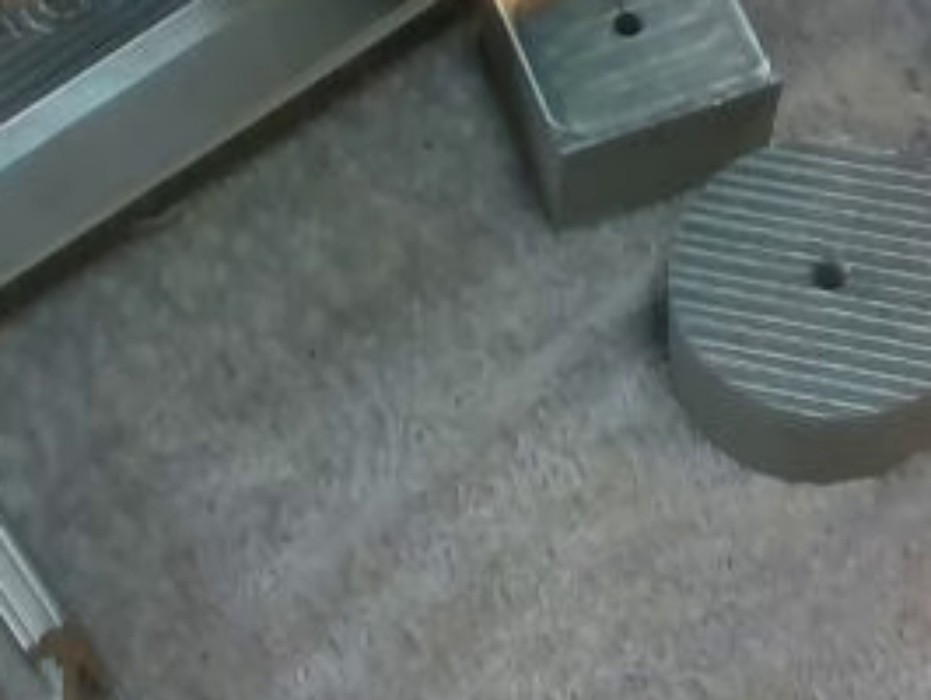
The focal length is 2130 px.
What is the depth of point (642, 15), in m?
0.360
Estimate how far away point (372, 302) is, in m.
0.376
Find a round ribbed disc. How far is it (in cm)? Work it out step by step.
Pixel: (831, 264)
Opposite edges: (826, 145), (826, 481)
Size in the image = 481 - 145 = 336 px
Real size ≈ 5.4 cm
Depth = focal length × real size / size in the image = 2130 × 5.4 / 336 = 34.2 cm
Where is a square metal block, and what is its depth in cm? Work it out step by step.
Pixel: (635, 71)
Opposite edges: (512, 106), (747, 22)
Size in the image = √((747 - 512)² + (106 - 22)²) = 250 px
Real size ≈ 4.1 cm
Depth = focal length × real size / size in the image = 2130 × 4.1 / 250 = 34.9 cm
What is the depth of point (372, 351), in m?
0.372
